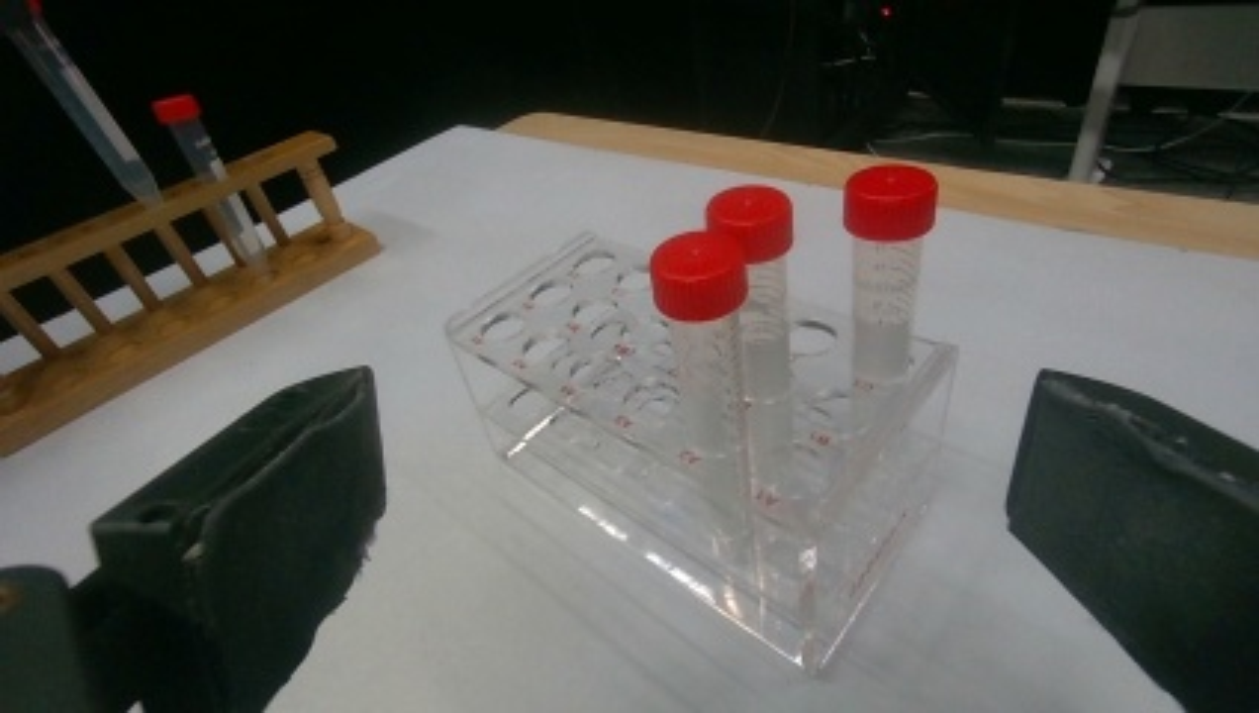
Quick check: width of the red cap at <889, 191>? 0.8in
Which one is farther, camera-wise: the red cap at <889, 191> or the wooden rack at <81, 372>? The wooden rack
